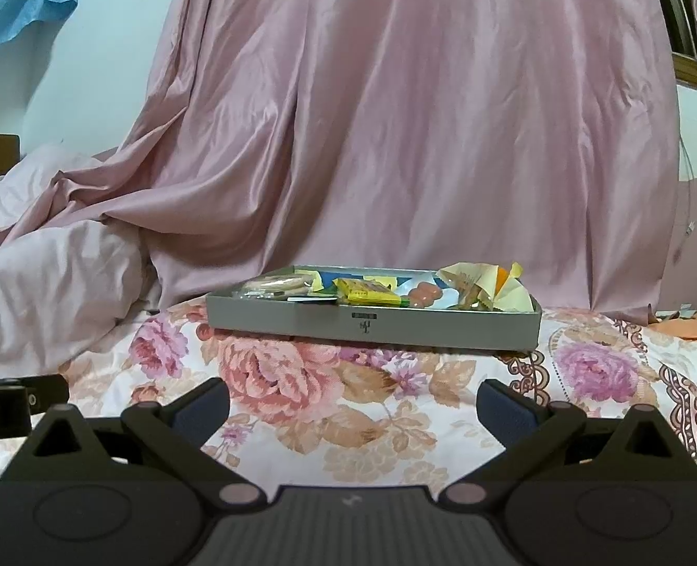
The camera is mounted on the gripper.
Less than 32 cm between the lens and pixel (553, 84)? Nope
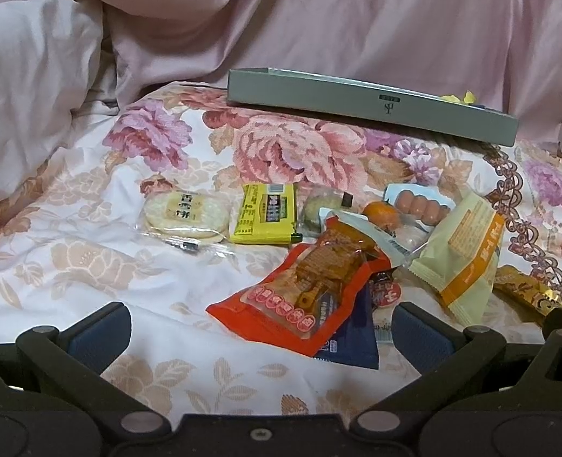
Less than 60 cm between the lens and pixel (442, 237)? Yep
